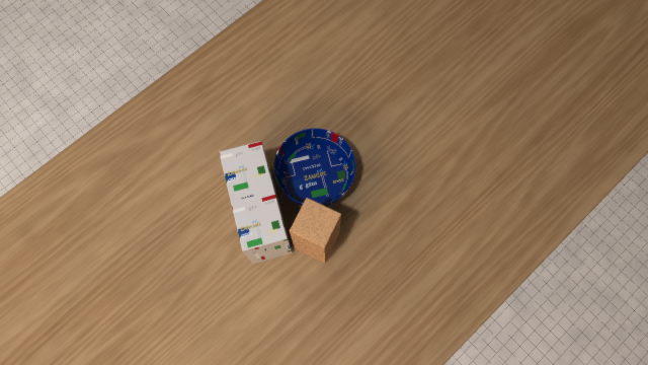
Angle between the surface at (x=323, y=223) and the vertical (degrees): 90 deg
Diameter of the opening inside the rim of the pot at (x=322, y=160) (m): 0.108 m
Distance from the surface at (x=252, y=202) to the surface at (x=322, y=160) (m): 0.151 m
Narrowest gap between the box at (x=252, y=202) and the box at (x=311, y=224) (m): 0.005 m
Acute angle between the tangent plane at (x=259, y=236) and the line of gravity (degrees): 90 deg
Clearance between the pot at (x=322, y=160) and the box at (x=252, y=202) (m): 0.005 m
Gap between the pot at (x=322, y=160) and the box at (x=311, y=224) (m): 0.008 m
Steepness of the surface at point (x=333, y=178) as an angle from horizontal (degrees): 0 deg
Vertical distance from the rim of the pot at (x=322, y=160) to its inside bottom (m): 0.044 m
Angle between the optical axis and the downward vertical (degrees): 18 deg
